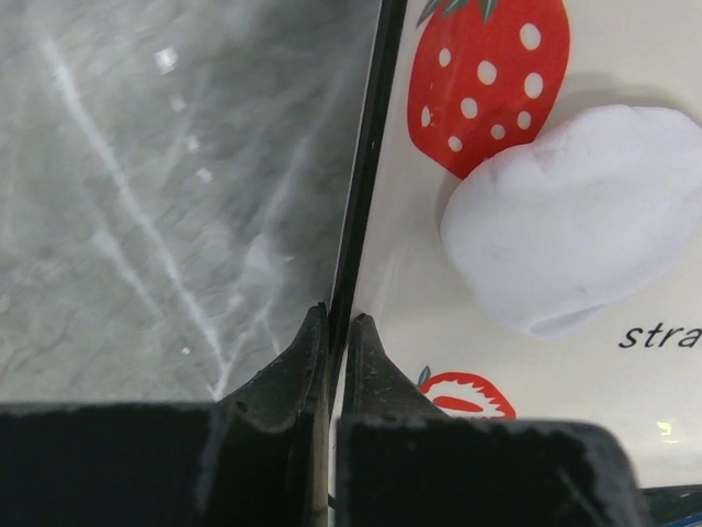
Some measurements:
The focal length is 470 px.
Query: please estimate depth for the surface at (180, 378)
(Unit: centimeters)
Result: Estimated at 17.2 cm.
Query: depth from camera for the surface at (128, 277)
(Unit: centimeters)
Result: That's 14.3 cm.
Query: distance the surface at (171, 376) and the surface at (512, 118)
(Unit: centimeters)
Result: 14.1 cm or so.
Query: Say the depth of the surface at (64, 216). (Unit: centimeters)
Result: Estimated at 12.9 cm.
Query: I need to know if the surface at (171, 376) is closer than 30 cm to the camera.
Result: Yes.
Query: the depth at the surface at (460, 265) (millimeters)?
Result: Roughly 146 mm from the viewpoint.
